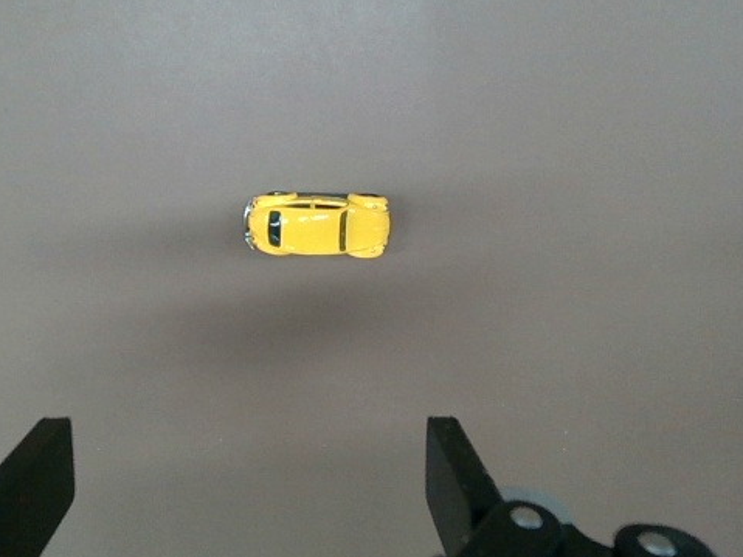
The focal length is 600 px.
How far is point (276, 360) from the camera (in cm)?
48.6
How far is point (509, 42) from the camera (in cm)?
44.6
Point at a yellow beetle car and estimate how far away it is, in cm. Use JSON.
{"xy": [281, 222], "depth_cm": 43.5}
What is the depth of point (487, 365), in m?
0.49
